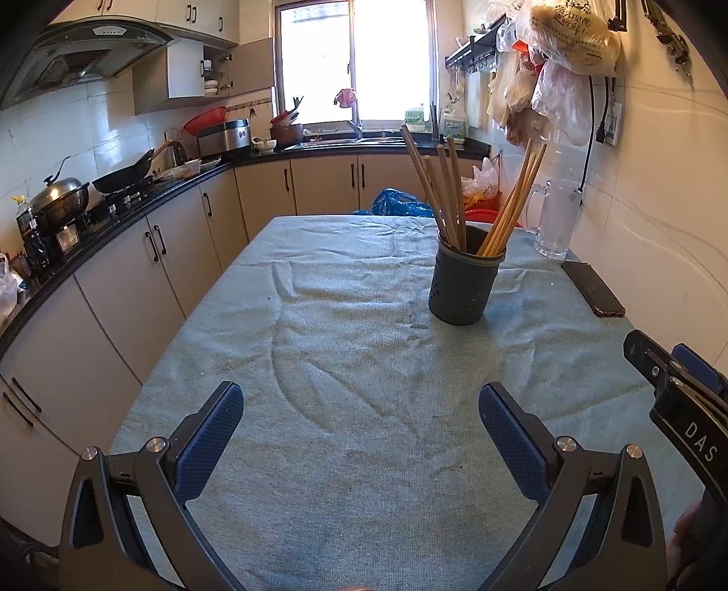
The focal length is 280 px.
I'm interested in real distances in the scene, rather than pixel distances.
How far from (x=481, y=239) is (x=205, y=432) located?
34.3cm

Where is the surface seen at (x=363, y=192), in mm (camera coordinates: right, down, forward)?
(10, -598, 1442)

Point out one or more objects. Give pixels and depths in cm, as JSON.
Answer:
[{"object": "dark utensil holder", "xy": [464, 284], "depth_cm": 29.4}]

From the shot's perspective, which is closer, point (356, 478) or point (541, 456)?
point (541, 456)

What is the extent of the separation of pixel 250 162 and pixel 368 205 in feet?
2.403

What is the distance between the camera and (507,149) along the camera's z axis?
3.322 ft

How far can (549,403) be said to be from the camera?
0.758 ft

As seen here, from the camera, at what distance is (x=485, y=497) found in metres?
0.167

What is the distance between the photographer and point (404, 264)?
0.446 m

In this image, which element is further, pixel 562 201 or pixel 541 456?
pixel 562 201

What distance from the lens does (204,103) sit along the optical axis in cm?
142.4

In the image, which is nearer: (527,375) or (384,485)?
(384,485)

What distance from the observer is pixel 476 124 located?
1.267 metres

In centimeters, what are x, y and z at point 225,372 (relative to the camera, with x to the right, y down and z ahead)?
(-14.8, 7.6, 27.4)

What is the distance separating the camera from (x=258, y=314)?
1.151 ft

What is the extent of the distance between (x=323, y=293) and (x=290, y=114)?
1644 millimetres

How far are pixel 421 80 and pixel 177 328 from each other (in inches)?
84.13

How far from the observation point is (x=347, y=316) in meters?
0.348
